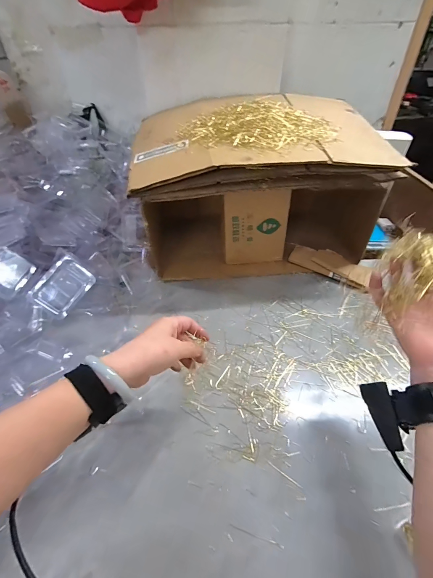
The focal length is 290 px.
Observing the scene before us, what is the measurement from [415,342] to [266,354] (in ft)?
0.864

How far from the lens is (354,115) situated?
2.285 feet

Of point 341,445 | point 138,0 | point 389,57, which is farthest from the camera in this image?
point 389,57

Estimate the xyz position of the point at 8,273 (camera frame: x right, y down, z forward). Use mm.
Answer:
(-401, -30, 549)

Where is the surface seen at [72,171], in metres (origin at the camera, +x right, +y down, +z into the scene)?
(-0.339, -0.275, 0.672)

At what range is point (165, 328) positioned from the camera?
1.157 feet

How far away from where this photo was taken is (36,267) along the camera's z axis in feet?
1.970

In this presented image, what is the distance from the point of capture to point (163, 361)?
326mm

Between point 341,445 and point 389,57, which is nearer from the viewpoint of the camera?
point 341,445

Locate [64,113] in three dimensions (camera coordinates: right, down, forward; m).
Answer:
(-0.451, -0.522, 0.851)

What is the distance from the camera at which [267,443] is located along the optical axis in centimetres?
41.8

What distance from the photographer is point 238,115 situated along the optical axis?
573mm

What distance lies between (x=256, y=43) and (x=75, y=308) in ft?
2.423

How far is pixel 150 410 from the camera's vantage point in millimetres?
455

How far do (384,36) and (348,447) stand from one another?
1.041 metres

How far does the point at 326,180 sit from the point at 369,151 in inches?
4.86

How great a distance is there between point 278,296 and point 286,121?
366 millimetres

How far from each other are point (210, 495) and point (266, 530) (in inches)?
3.09

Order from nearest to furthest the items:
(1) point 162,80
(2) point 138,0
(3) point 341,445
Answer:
1. (3) point 341,445
2. (2) point 138,0
3. (1) point 162,80

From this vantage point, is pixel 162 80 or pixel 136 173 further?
pixel 162 80

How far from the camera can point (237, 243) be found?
0.693m

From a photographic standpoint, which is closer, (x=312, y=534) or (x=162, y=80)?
(x=312, y=534)

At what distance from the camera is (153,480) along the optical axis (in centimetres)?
39.5
